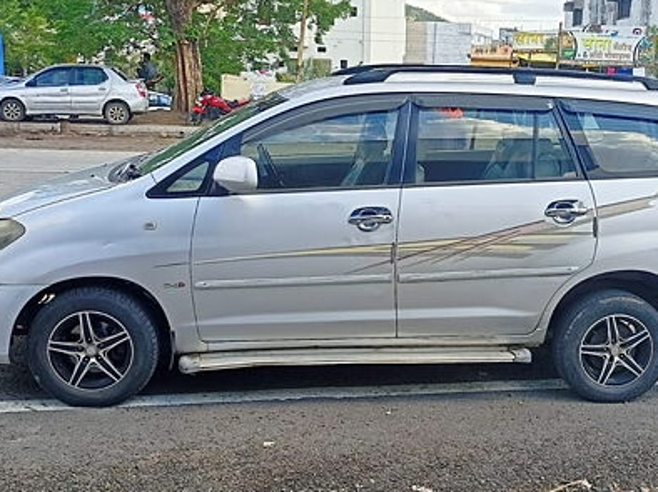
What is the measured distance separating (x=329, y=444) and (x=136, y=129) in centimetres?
2163

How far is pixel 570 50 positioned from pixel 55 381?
33.1 metres

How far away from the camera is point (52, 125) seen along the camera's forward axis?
25150mm

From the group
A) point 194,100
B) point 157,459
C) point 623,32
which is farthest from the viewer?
point 623,32

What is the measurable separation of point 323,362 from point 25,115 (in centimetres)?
2217

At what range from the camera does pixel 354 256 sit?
203 inches

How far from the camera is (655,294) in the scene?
5534 mm

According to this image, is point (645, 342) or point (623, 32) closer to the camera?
point (645, 342)

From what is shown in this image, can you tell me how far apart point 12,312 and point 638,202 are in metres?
3.31

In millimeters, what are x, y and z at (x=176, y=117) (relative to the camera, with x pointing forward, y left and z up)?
(28423, 4256, 3600)

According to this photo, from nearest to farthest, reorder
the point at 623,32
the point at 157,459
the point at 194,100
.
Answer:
the point at 157,459
the point at 194,100
the point at 623,32

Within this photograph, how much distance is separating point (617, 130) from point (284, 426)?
2.41 m

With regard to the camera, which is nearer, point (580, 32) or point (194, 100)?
point (194, 100)

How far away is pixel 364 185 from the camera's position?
521cm

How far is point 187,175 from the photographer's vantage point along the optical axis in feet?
17.0

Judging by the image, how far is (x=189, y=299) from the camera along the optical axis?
5.16 meters

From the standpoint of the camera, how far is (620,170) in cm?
537

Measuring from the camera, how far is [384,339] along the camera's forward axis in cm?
535

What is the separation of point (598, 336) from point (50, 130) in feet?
70.9

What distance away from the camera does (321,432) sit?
4.98 meters

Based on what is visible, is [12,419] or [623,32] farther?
[623,32]

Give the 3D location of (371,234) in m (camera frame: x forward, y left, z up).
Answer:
(5.15, -0.22, 0.06)

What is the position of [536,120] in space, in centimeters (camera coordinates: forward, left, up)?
(539, -113, 68)
